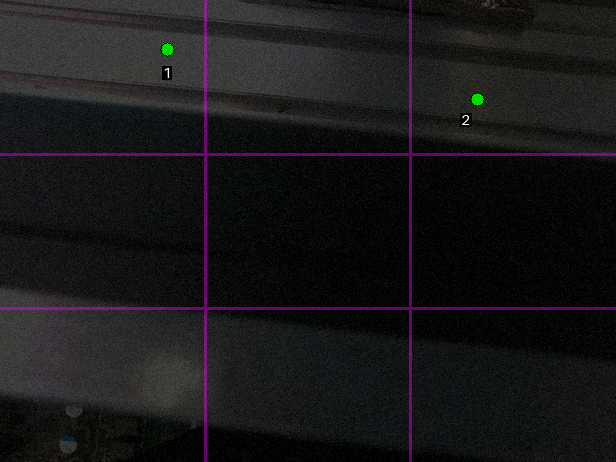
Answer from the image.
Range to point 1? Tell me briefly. Point 1 has a depth from the camera of 210 mm.
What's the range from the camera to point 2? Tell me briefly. From the viewpoint of this photo, point 2 is 205 mm away.
